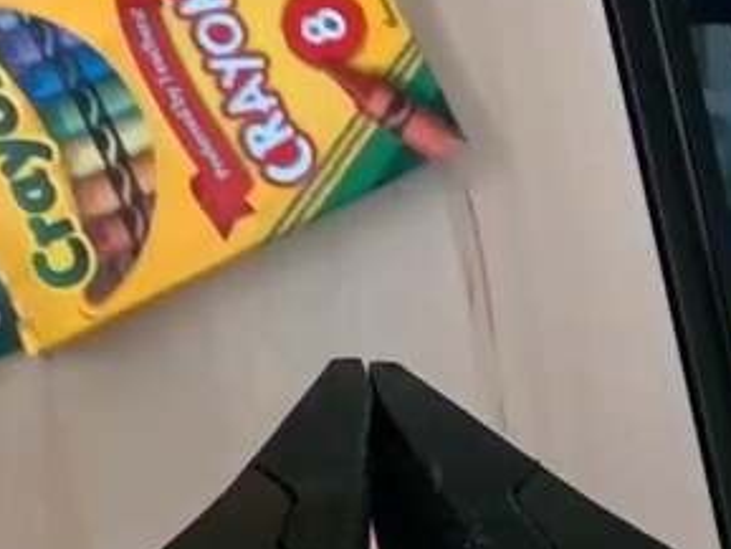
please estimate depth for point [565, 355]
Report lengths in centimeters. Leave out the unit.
19
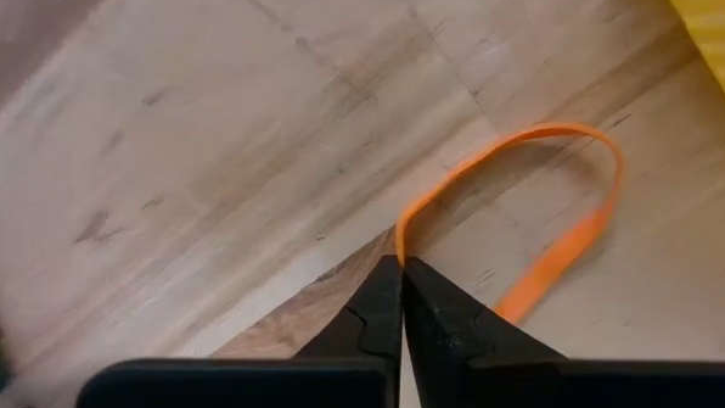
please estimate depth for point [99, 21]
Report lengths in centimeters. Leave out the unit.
10
